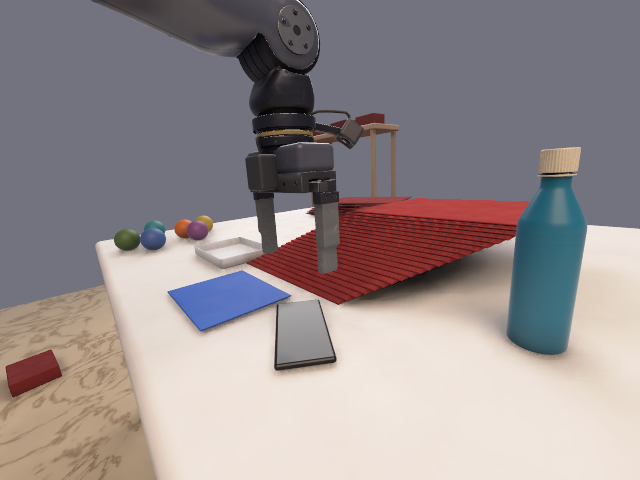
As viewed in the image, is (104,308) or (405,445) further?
(104,308)

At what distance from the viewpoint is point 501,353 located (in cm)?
30.3

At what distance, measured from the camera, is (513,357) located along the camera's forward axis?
296mm

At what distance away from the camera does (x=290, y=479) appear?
7.52 inches

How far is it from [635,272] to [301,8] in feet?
2.188

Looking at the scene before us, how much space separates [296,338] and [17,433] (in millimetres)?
1579

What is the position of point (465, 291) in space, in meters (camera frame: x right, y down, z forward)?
(0.236, 0.084, 0.455)

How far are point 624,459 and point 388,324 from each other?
0.219 meters

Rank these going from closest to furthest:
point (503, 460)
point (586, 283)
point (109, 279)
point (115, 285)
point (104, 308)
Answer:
point (503, 460), point (586, 283), point (115, 285), point (109, 279), point (104, 308)

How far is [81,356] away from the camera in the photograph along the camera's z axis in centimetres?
162.3

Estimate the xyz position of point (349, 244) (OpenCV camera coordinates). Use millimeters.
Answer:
(59, 9, 561)

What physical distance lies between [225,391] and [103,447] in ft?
4.030

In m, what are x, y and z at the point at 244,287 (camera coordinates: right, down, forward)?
(-0.139, 0.087, 0.515)

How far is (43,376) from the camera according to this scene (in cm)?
140.3

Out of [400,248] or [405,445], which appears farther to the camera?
[400,248]

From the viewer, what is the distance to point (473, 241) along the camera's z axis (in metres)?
0.434

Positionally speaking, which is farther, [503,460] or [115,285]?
[115,285]

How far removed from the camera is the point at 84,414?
1.206m

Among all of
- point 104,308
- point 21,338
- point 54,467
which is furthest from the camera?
point 104,308

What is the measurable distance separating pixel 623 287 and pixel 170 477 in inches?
24.85

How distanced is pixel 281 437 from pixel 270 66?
1.082ft

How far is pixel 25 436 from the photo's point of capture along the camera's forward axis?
1.116 metres

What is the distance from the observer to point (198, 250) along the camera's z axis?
755 millimetres
